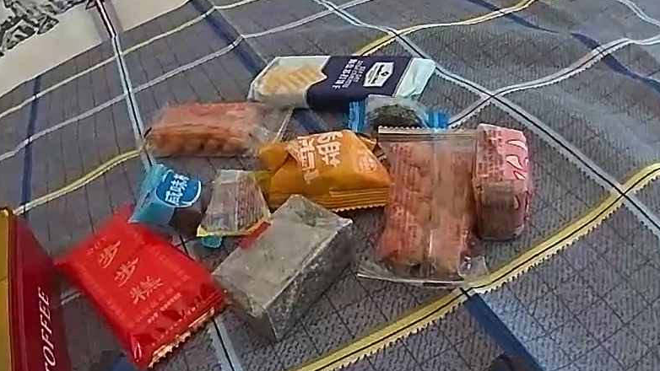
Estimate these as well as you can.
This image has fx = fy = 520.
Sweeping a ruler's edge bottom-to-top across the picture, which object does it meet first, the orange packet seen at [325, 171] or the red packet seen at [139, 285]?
the red packet
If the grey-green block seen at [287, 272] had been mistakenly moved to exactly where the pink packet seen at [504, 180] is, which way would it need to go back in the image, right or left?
left
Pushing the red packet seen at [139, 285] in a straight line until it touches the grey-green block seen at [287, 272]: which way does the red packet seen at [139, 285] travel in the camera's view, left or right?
right
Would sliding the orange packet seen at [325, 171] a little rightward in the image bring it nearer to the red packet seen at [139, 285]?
no
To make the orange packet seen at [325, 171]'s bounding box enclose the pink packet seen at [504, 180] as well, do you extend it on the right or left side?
right
